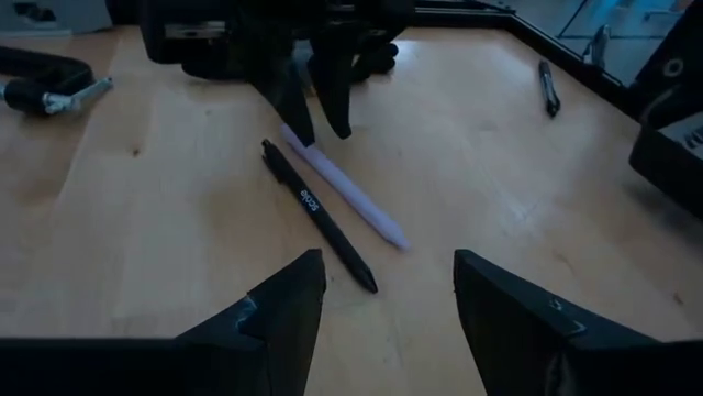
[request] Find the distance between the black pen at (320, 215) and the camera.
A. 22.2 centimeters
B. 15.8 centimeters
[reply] A
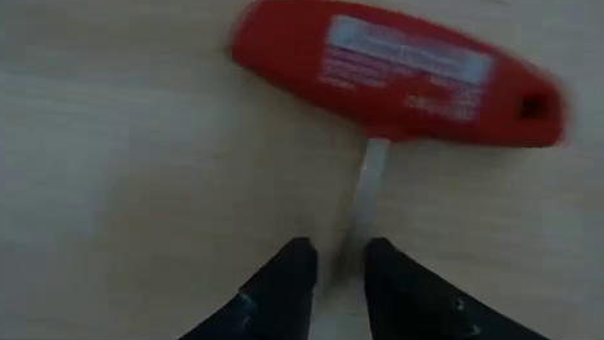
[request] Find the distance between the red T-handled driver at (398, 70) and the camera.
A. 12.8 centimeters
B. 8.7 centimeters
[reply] B
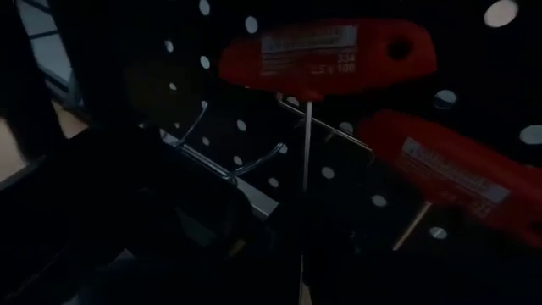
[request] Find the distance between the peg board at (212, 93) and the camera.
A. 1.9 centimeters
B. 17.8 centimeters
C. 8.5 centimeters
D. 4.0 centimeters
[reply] B
